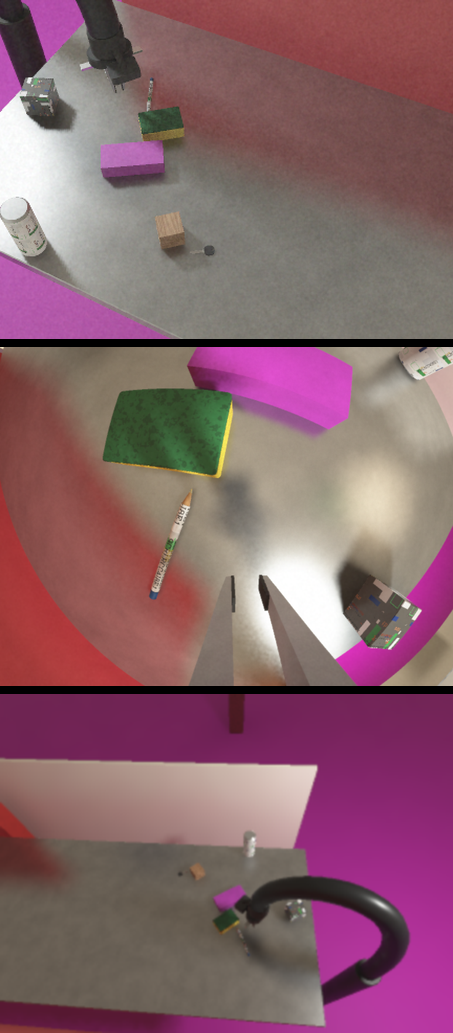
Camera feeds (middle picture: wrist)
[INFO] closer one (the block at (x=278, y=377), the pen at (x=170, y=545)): block
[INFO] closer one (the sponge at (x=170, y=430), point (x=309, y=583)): sponge at (x=170, y=430)
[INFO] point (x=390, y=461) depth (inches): 5.3
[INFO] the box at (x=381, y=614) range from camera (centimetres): 11.2
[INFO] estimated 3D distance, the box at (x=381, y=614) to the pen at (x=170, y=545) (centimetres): 21.1
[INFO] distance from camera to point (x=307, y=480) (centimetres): 14.4
